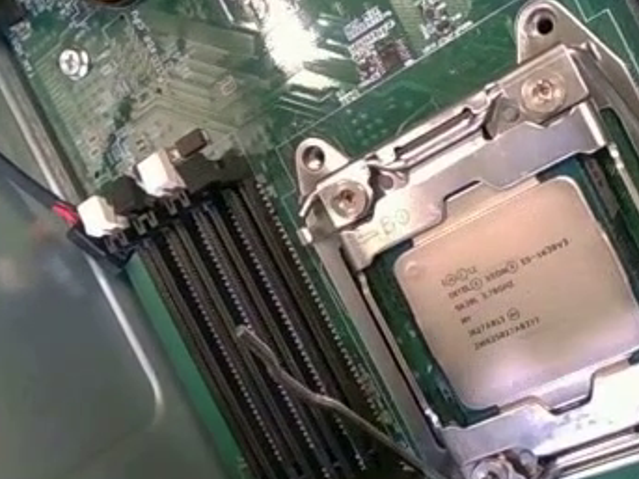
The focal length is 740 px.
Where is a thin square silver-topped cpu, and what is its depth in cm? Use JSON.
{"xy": [516, 291], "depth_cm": 15.1}
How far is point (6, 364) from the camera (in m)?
0.157
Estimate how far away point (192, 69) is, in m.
0.175
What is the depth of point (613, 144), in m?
0.140
